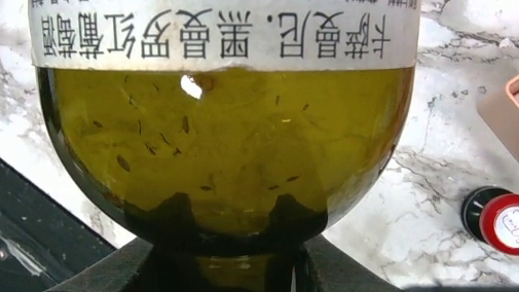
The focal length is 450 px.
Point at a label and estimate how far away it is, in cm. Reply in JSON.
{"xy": [516, 223], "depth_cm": 25.1}
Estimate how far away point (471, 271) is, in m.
0.326
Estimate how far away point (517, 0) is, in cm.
32.2
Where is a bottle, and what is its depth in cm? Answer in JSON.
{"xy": [223, 15], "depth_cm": 5.8}
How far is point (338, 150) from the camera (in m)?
0.070
